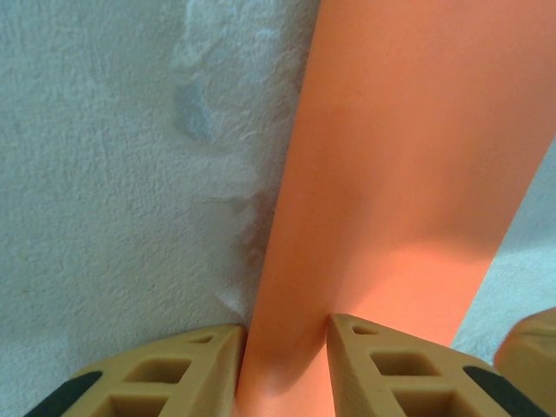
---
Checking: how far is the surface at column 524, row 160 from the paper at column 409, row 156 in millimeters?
47
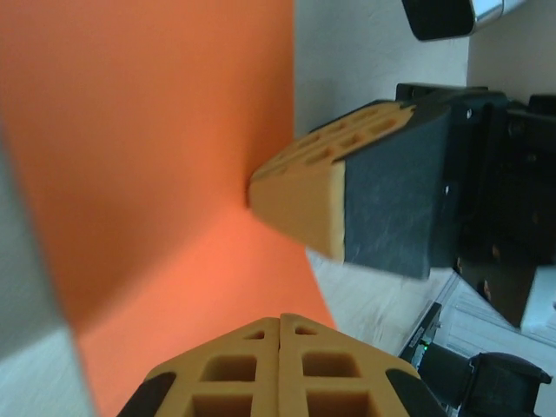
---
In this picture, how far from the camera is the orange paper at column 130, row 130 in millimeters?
89
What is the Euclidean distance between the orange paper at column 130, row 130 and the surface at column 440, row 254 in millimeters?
110
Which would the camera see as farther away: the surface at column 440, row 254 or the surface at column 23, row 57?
surface at column 440, row 254
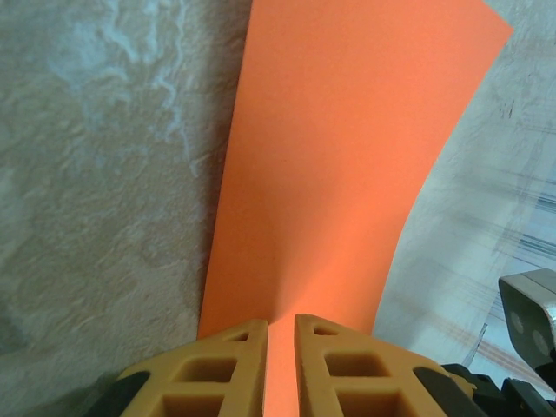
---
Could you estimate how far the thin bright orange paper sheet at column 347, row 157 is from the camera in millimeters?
104
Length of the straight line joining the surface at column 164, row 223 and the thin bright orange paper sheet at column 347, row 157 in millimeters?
63
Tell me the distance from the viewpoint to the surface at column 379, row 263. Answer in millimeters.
145
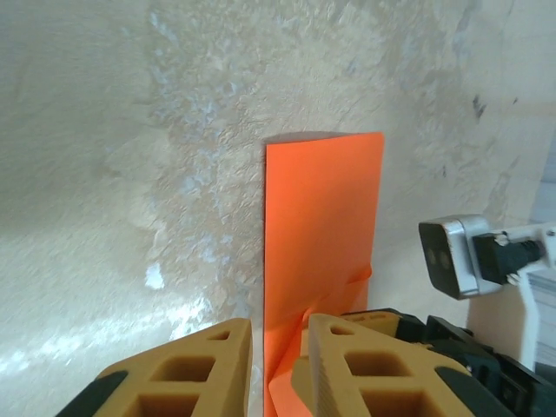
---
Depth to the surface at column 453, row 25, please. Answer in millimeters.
244
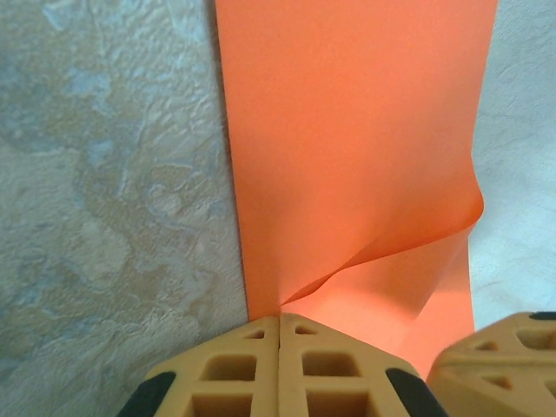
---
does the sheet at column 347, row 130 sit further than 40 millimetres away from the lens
Yep.
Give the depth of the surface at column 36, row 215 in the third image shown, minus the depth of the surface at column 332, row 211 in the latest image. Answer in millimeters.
-47
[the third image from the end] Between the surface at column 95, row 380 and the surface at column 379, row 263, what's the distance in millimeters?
114
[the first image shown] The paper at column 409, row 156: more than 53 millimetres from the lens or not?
Yep.
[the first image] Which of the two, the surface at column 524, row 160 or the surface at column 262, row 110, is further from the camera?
surface at column 524, row 160
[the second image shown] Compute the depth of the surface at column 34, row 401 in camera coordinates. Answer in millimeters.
87
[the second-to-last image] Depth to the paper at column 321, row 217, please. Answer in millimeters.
196
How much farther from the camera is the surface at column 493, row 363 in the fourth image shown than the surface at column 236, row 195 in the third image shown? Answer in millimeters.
72
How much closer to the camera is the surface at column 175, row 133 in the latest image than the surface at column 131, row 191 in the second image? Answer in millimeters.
32
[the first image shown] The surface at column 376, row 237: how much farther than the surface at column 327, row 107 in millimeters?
24
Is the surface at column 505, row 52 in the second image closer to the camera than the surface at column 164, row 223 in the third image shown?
Nope.
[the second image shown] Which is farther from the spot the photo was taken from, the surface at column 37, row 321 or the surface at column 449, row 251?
surface at column 449, row 251
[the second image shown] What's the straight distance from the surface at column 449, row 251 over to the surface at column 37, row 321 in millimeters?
131
